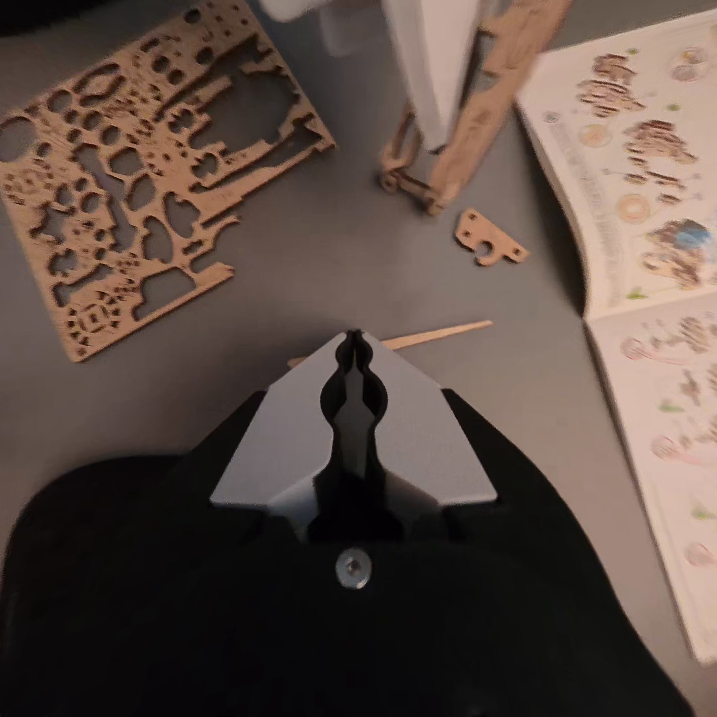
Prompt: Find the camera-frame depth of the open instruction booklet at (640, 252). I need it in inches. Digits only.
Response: 5.4

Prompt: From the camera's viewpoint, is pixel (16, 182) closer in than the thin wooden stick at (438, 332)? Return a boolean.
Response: False

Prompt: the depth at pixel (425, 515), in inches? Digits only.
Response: 2.4

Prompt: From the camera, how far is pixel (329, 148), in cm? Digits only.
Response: 17.0

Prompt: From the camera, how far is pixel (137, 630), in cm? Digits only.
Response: 4.4

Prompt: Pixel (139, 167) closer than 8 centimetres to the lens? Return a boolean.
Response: False

